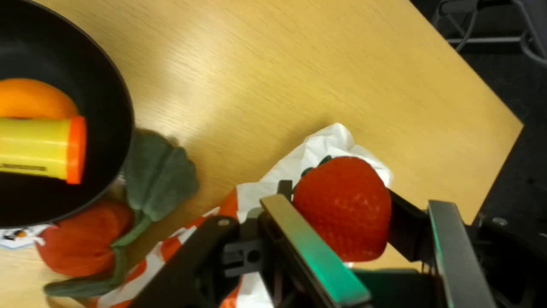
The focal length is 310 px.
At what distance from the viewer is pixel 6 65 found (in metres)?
0.260

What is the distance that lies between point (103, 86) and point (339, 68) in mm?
281

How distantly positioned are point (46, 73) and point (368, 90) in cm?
37.8

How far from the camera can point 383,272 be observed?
9.5 cm

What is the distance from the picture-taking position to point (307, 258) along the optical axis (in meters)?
0.089

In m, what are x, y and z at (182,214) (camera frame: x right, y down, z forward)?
(-0.113, 0.071, 0.382)

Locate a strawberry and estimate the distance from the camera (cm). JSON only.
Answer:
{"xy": [342, 214], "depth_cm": 12.7}

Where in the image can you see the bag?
(284, 171)

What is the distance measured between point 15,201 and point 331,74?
362mm

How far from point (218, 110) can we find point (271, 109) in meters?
0.068

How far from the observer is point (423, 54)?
0.476 meters

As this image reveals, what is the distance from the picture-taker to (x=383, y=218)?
130 millimetres

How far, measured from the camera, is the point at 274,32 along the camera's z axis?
1.196 feet

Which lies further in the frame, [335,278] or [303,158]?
[303,158]

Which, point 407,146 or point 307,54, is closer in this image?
point 307,54

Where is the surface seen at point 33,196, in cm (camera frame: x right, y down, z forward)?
(-21.0, 3.5, 27.3)

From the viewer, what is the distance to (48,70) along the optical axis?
276mm

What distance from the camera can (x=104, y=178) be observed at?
0.276 m

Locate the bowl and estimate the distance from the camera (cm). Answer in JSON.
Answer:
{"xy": [55, 62], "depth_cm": 27.4}

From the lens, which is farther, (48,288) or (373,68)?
(373,68)
